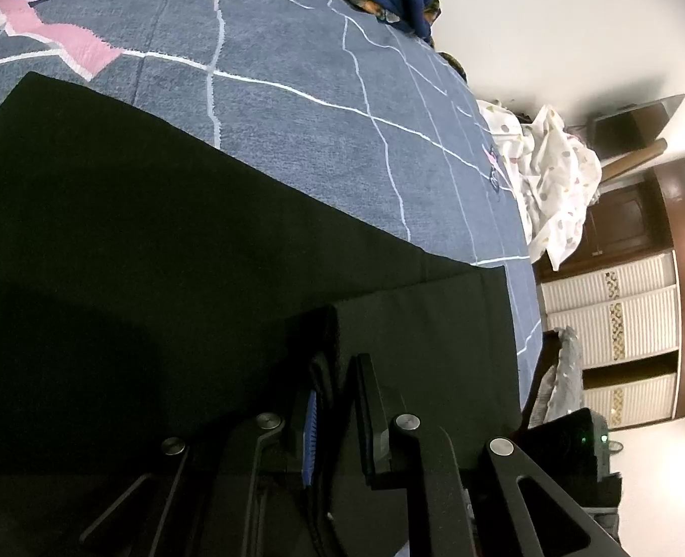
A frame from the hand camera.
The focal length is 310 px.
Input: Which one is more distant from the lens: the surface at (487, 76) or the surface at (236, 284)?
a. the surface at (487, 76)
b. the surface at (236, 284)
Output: a
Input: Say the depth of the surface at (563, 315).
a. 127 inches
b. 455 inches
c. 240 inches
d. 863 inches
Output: a
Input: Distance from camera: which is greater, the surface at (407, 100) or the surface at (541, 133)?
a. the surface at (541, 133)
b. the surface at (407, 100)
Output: a
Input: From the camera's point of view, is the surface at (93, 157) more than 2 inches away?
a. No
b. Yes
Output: b
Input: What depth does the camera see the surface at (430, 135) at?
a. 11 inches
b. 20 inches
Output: a
